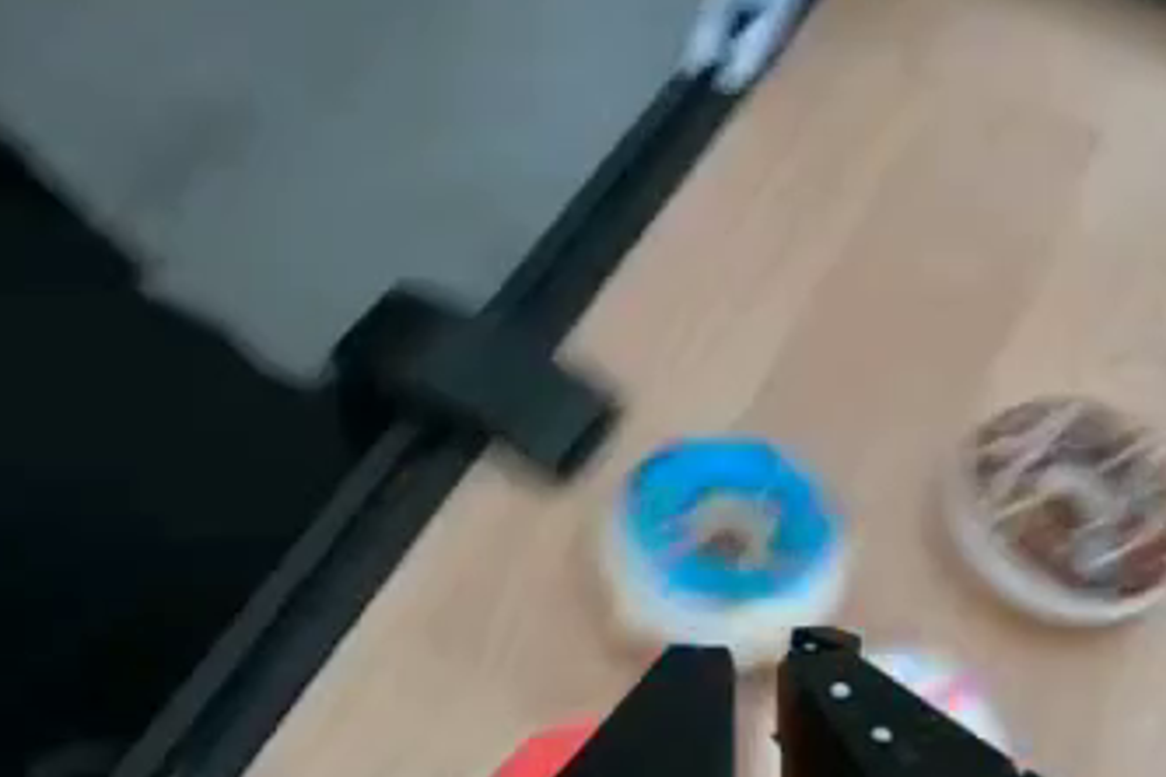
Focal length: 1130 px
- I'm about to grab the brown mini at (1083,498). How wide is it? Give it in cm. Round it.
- 5 centimetres
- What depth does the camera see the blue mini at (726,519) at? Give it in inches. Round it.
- 8 inches
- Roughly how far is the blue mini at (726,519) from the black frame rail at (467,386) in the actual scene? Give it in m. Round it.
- 0.06 metres
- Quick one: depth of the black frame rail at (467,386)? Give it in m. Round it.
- 0.22 metres
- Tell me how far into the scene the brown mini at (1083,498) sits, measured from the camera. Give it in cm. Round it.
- 22 centimetres
